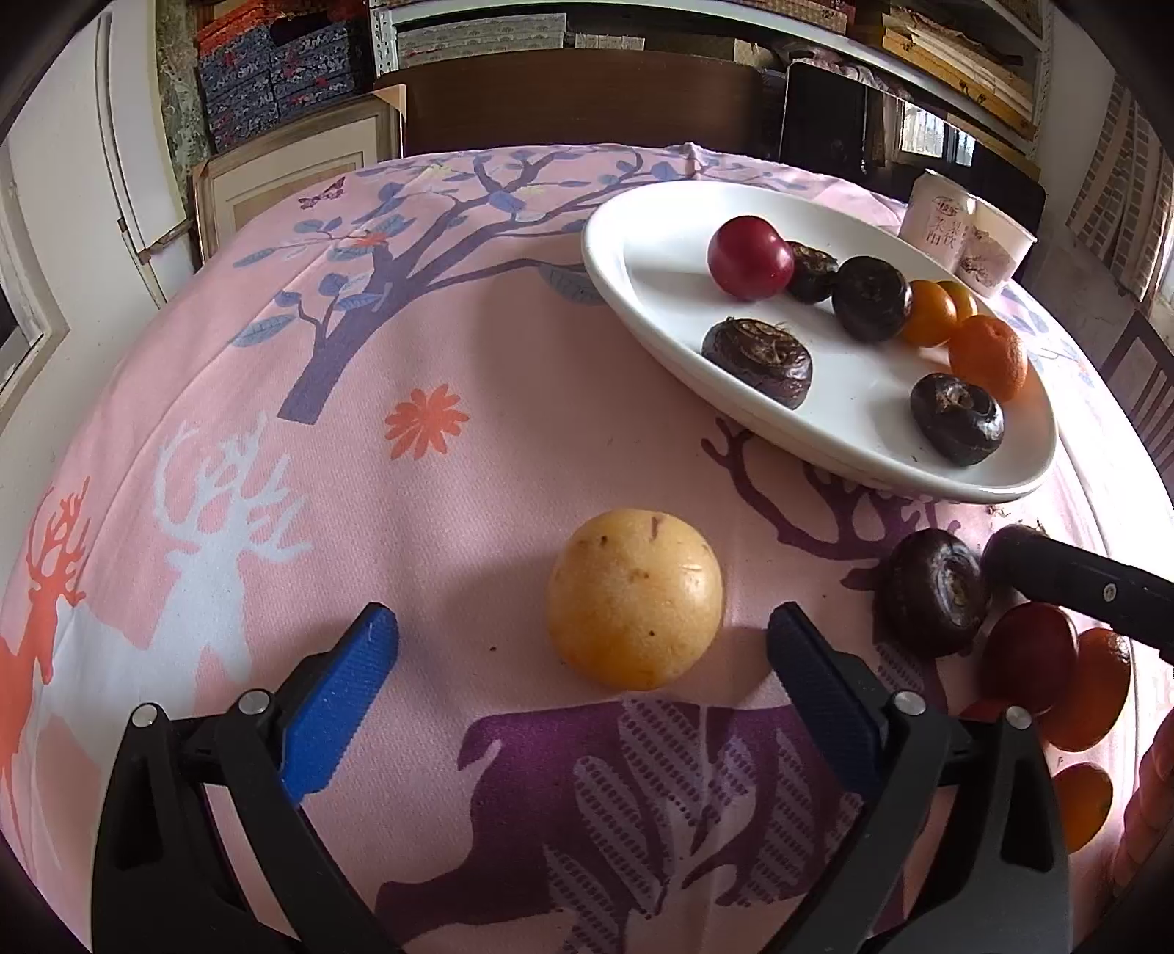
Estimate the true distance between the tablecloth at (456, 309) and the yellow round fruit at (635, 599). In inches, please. I'd say 6.5 inches.
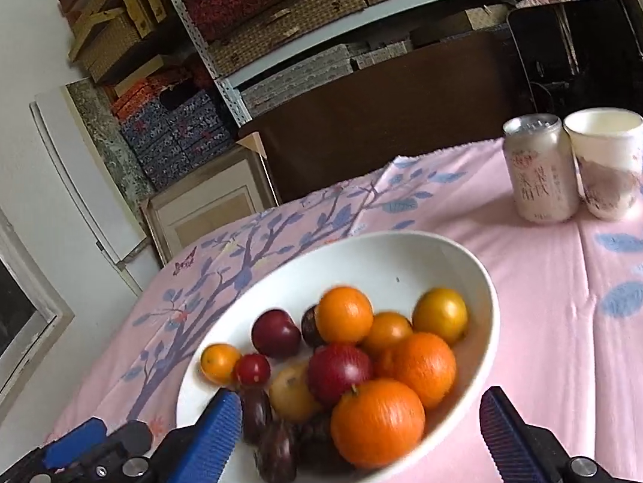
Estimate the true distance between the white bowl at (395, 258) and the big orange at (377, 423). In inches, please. I'd say 7.7 inches.
